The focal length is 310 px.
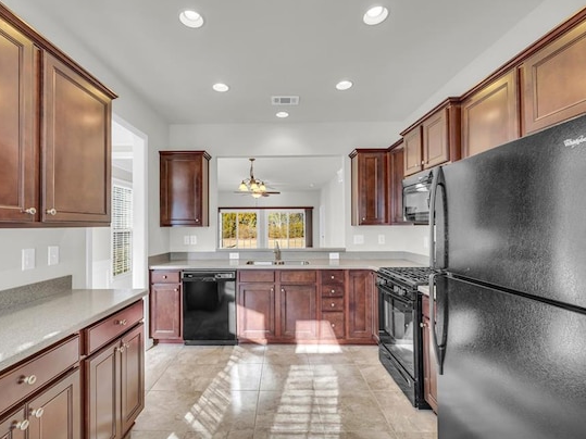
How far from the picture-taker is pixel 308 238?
1064 cm

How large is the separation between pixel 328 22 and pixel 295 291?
266 cm

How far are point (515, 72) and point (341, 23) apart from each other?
1.10m

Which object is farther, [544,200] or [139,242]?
[139,242]

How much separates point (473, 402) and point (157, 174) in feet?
12.2

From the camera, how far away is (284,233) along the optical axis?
10.6m

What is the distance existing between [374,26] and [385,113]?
1.89 m

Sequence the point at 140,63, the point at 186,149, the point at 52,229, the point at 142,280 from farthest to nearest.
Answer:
the point at 186,149 → the point at 142,280 → the point at 140,63 → the point at 52,229

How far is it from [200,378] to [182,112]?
9.70ft

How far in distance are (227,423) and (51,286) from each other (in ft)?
4.96

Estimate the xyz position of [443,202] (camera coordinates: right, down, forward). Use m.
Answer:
(0.71, -0.08, 1.56)

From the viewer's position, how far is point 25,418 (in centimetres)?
112

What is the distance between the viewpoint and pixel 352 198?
4234 mm

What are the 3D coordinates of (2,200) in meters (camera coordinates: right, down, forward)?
(-1.24, -0.08, 1.25)

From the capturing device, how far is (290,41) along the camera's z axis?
7.72 ft

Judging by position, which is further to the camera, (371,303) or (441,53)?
(371,303)

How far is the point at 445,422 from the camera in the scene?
1572 millimetres

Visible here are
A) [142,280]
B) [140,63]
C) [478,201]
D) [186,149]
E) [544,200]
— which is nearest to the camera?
[544,200]

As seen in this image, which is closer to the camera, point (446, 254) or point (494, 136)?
point (446, 254)

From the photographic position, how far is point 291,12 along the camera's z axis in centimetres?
203

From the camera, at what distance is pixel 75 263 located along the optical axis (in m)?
2.15

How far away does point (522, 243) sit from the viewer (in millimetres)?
1081

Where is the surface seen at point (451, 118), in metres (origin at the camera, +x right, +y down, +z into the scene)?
(1.17, -0.75, 2.42)
